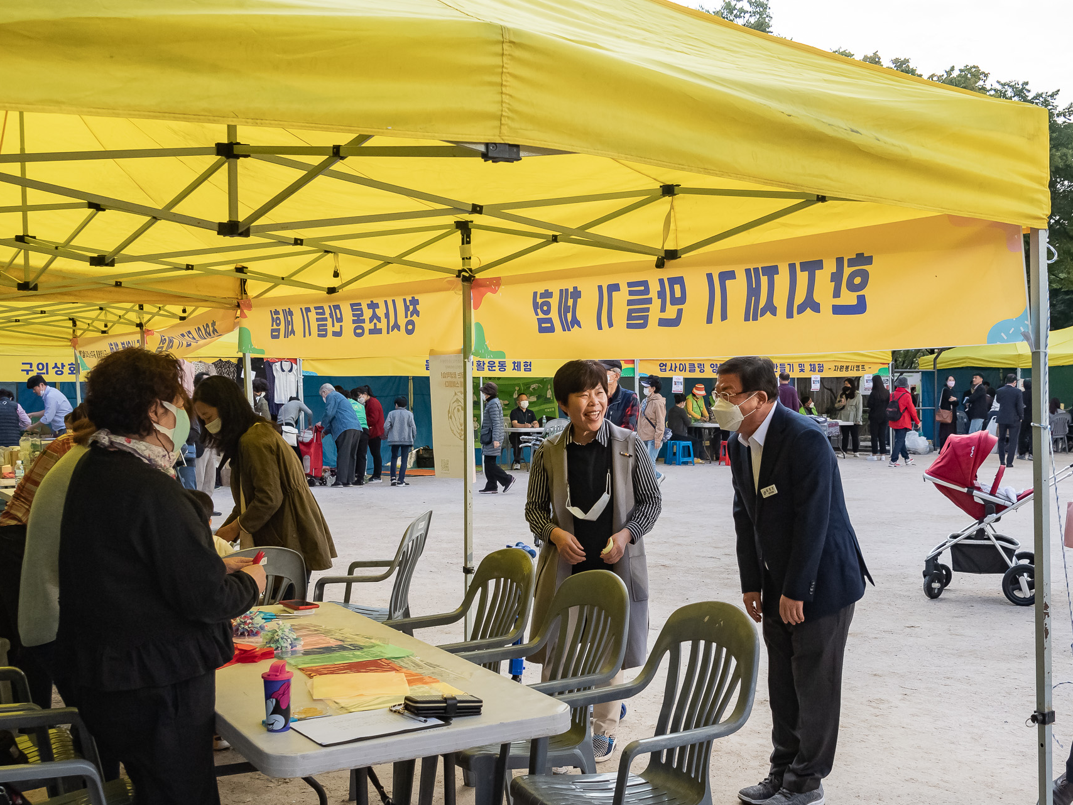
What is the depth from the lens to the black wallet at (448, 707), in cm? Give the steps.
Edges: (405, 708), (482, 707)
Actual size across the line of sight ≈ 19.6 cm
Size in pixels = √((482 − 405)² + (708 − 707)²) = 77 px
Focal length ≈ 1070 px
Depth = focal length × actual size ÷ size in pixels = 1070 × 19.6 ÷ 77 = 272.4 cm
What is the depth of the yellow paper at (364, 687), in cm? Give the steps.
Edges: (310, 687), (408, 684)
Actual size across the line of sight ≈ 27.8 cm
Size in pixels = √((408 − 310)² + (687 − 684)²) = 98 px
Depth = focal length × actual size ÷ size in pixels = 1070 × 27.8 ÷ 98 = 303.5 cm
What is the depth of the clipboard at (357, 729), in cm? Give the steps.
Edges: (304, 735), (434, 717)
Actual size across the line of sight ≈ 33.0 cm
Size in pixels = √((434 − 304)² + (735 − 717)²) = 131 px
Depth = focal length × actual size ÷ size in pixels = 1070 × 33.0 ÷ 131 = 269.5 cm
